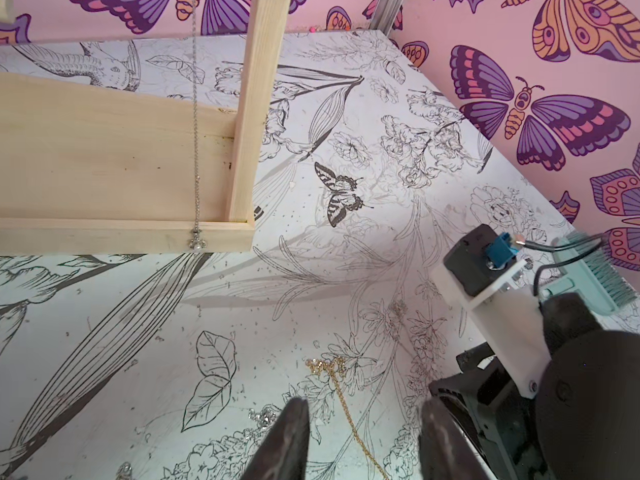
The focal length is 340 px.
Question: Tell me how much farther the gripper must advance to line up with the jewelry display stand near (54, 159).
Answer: approximately 23.0cm

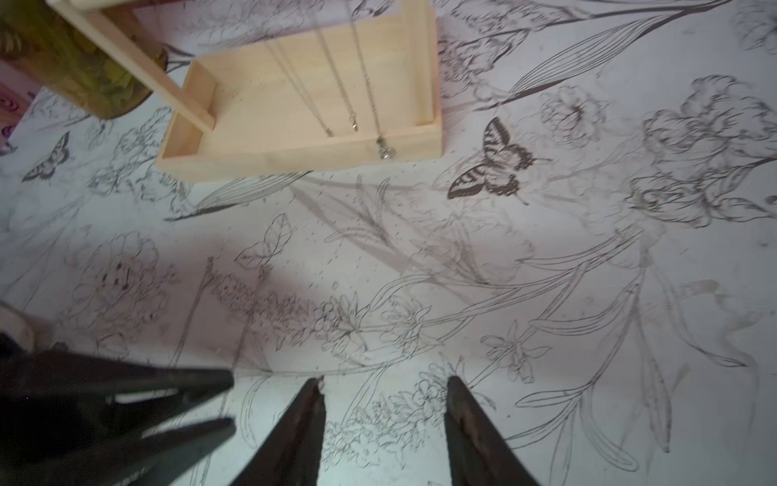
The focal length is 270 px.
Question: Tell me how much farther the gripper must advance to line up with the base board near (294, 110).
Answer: approximately 29.5cm

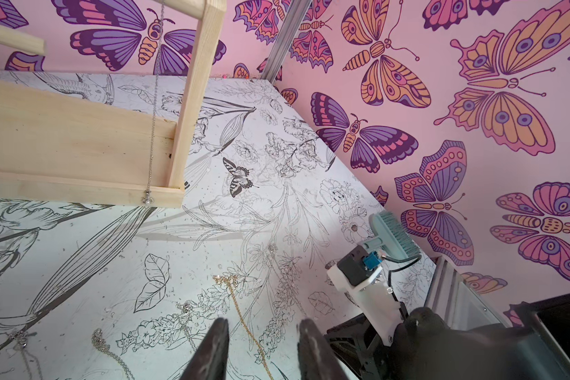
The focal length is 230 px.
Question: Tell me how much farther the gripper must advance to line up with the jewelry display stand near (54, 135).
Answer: approximately 26.7cm

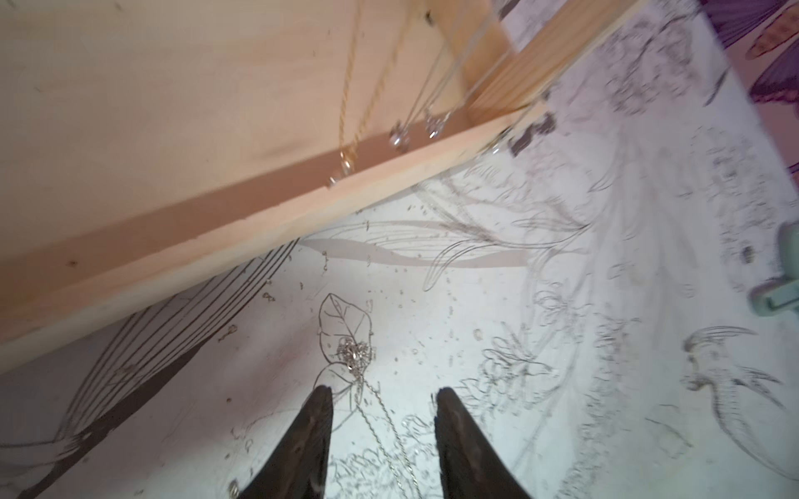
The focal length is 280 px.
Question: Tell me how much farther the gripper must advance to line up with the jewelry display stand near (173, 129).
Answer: approximately 8.6cm

